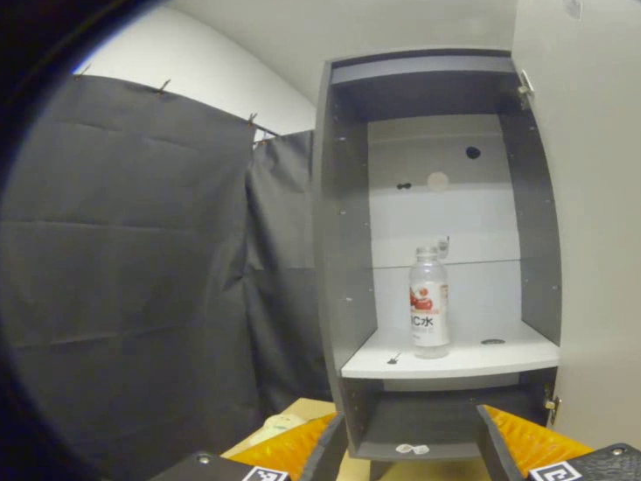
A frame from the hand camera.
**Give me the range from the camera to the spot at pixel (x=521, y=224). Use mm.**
About 491 millimetres

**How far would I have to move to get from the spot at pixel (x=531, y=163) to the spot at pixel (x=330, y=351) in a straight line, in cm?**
About 52.6 centimetres

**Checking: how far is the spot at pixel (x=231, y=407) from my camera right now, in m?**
About 0.928 metres

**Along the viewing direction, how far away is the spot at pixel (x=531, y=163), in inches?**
About 15.8 inches

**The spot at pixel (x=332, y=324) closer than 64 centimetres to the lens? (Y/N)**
Y

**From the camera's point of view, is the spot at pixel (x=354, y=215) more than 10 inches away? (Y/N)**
Y

